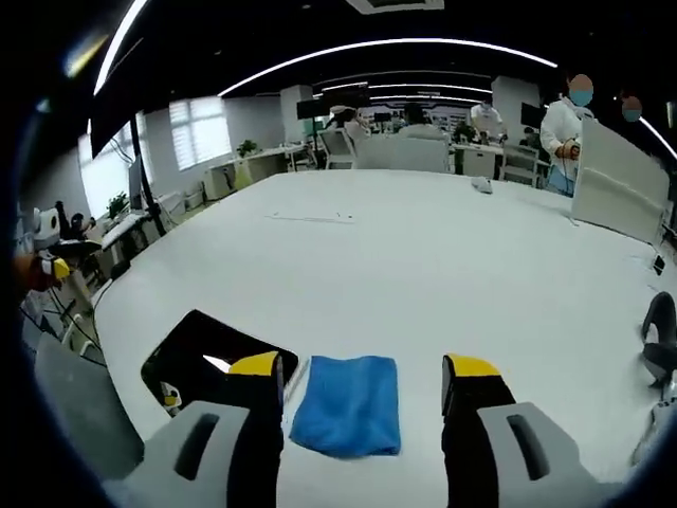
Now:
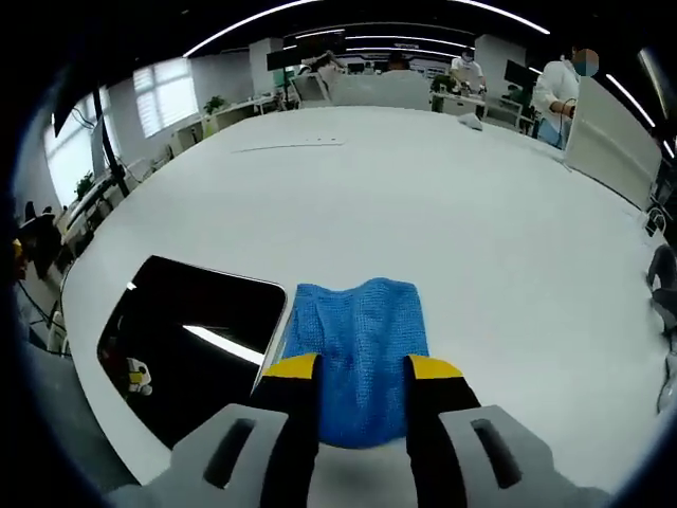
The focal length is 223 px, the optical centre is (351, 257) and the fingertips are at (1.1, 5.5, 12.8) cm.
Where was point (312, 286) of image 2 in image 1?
[322, 357]
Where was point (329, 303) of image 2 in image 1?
[333, 370]
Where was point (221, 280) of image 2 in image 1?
[252, 342]
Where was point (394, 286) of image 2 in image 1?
[380, 361]
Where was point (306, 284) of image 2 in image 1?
[317, 355]
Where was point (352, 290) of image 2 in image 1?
[350, 361]
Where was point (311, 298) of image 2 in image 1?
[320, 366]
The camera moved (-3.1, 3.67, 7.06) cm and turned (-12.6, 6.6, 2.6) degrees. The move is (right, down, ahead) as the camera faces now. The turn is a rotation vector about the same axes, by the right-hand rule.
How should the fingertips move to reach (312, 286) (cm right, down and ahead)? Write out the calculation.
Same point in image 1: (322, 357)
Lens distortion: too large to triangulate
Depth ~ 15.1 cm
Right of the camera = (x - centre x) * depth / focal length = (312 - 351) * 15.1 / 223 = -2.6 cm
Down from the camera = (y - centre y) * depth / focal length = (286 - 257) * 15.1 / 223 = 2.0 cm
From the fingertips = (right, down, depth) - fingertips = (-2.6, 2.0, 15.1) - (1.1, 5.5, 12.8) = (-3.7, -3.5, 2.3) cm
Would closing now pinch that exact spot? no
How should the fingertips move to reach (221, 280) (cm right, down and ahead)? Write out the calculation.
Same point in image 1: (252, 342)
Lens distortion: too large to triangulate
Depth ~ 16.9 cm
Right of the camera ~ -11.3 cm
Down from the camera ~ 2.0 cm
From the fingertips = (right, down, depth) - fingertips = (-11.3, 2.0, 16.9) - (1.1, 5.5, 12.8) = (-12.4, -3.5, 4.1) cm
Would closing now pinch that exact spot? no
